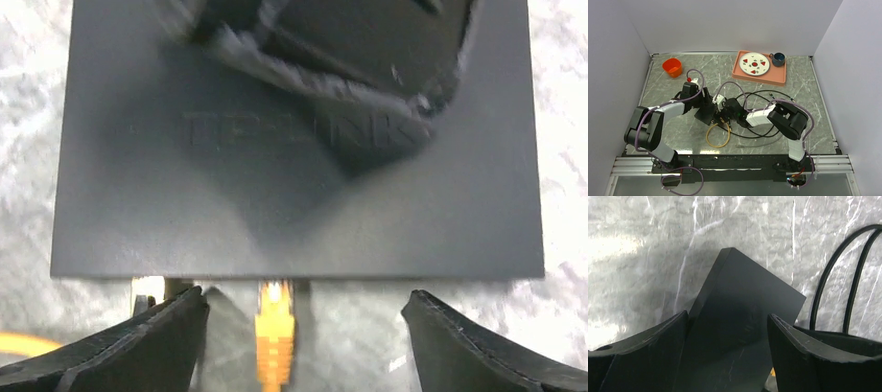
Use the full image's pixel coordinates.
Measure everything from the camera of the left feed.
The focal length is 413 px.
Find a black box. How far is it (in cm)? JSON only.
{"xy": [123, 178], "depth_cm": 13.4}
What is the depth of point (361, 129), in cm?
13.5
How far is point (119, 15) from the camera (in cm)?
14.1
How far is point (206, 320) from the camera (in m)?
0.153
